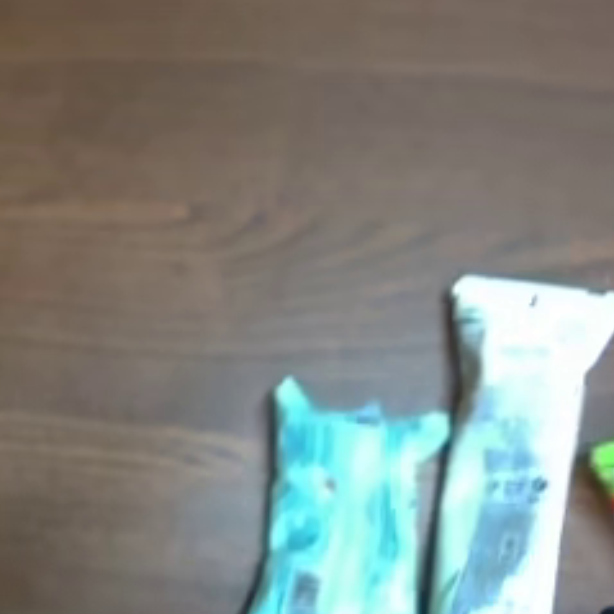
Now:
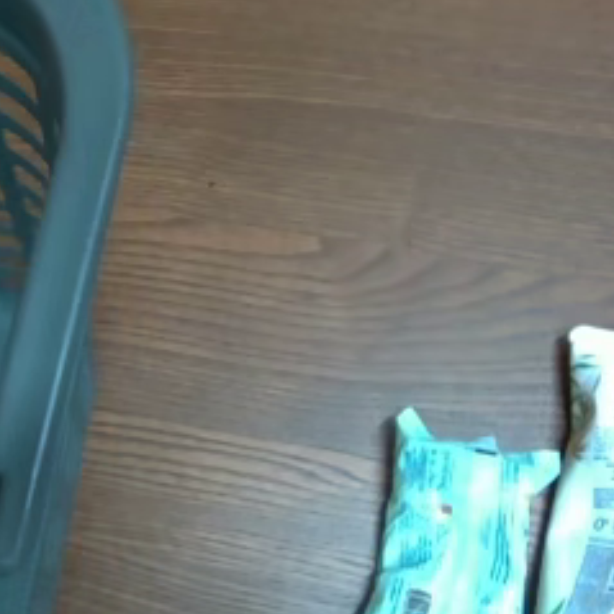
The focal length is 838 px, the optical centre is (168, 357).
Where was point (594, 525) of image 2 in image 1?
[485, 489]
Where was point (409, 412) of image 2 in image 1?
[289, 384]
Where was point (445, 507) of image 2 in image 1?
[329, 483]
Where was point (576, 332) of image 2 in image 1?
[461, 285]
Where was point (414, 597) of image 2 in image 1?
[302, 582]
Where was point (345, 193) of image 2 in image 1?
[212, 155]
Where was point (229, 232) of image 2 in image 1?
[90, 204]
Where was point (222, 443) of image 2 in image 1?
[93, 432]
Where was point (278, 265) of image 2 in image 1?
[144, 237]
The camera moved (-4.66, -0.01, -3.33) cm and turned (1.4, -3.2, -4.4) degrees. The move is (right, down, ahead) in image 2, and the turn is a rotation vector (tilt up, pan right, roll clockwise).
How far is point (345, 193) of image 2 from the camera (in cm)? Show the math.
Same point in image 1: (212, 155)
Lens distortion: small
With the camera's turn undone = (212, 155) rotated by (-1.4, 3.2, 4.4) degrees = (273, 181)
Disparity in x = 273 - 345 = -72 px
Pixels from centre = 273 - 168 = 105 px
Depth = (focal length * move right - pixels from centre * move ahead) / disparity = (838 * (-4.66) - 105 * (-3.33)) / (-72) = (-3905.08 - (-349.65)) / (-72) = -3555.43 / (-72) = 49.4 cm
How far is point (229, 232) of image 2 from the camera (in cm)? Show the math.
Same point in image 1: (90, 204)
Lens distortion: small
With the camera's turn undone = (90, 204) rotated by (-1.4, 3.2, 4.4) degrees = (148, 222)
Disparity in x = 148 - 229 = -81 px
Pixels from centre = 148 - 168 = -20 px
Depth = (focal length * move right - pixels from centre * move ahead) / disparity = (838 * (-4.66) - (-20) * (-3.33)) / (-81) = (-3905.08 - 66.6) / (-81) = -3971.68 / (-81) = 49.0 cm
